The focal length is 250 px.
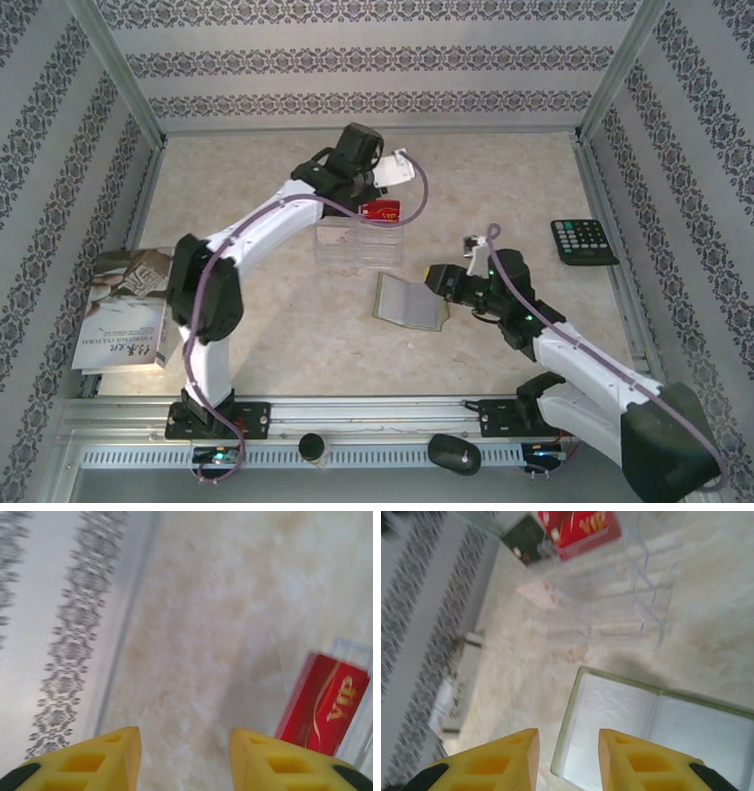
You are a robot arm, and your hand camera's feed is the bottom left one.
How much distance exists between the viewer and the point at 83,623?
403 mm

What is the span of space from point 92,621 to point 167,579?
0.482 feet

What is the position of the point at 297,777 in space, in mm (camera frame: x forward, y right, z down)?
(59, 27, 31)

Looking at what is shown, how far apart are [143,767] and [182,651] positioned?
0.189m

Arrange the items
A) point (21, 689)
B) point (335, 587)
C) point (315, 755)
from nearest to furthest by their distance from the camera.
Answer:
point (315, 755) → point (335, 587) → point (21, 689)

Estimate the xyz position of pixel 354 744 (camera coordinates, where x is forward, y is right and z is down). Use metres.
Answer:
(0.217, 0.150, 0.083)

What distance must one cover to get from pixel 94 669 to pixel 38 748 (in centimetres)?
15.7

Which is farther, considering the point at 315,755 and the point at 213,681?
the point at 213,681

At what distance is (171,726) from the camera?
0.346m

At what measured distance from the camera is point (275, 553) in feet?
0.919

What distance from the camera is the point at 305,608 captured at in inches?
10.03

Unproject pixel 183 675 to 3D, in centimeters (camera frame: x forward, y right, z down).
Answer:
(34.3, -0.4, 3.3)

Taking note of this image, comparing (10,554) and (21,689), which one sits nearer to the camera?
(10,554)

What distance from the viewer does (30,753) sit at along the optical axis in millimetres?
395

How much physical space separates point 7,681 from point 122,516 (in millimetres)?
312

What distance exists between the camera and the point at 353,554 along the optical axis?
0.233m

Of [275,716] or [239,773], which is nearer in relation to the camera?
[239,773]

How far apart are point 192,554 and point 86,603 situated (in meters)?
0.189

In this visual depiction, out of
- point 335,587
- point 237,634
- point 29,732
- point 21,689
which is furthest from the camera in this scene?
point 29,732

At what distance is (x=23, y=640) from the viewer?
344 mm

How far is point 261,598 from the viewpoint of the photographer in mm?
285

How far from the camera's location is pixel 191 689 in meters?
0.332

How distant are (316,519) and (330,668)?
192 millimetres
